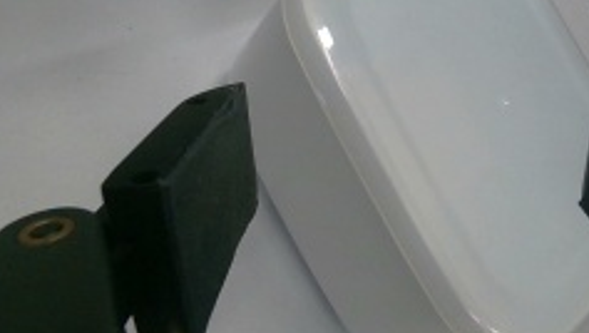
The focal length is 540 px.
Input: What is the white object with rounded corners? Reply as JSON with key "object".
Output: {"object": "plastic container"}
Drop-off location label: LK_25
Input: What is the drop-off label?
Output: LK_25
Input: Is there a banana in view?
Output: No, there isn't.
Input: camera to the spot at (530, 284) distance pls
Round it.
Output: It's roughly 0.13 metres from the lens.
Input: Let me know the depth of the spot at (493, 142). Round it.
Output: I'd say 0.15 metres.
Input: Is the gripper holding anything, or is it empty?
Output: Empty
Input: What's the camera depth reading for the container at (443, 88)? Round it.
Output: Maybe 0.14 metres.
